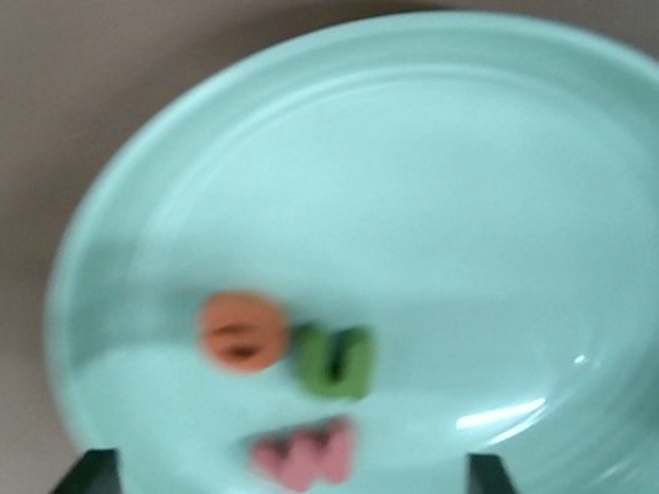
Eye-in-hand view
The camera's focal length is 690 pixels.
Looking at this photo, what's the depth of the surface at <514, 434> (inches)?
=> About 9.3 in
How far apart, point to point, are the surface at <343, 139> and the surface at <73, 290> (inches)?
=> About 3.1 in
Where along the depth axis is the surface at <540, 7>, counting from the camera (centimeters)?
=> About 16.7 cm
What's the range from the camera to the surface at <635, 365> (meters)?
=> About 0.216 m
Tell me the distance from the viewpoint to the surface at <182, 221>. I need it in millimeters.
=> About 188 mm
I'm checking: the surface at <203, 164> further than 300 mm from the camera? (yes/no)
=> No
